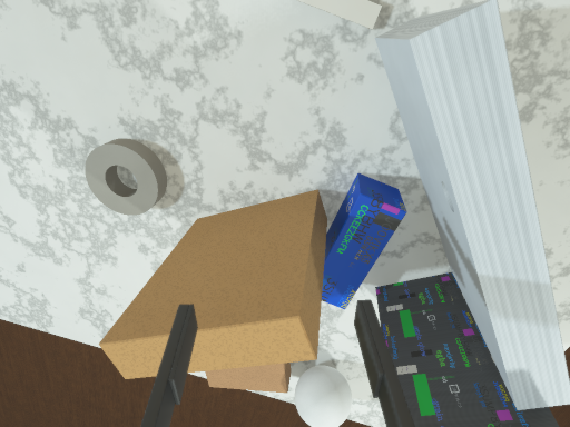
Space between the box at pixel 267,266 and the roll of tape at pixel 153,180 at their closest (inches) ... 1.6 inches
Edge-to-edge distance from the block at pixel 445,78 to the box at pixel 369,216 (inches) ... 0.8 inches
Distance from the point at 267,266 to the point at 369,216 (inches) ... 3.7 inches
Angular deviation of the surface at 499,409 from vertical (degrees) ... 0 deg
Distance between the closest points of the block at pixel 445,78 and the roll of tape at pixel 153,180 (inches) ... 8.4 inches
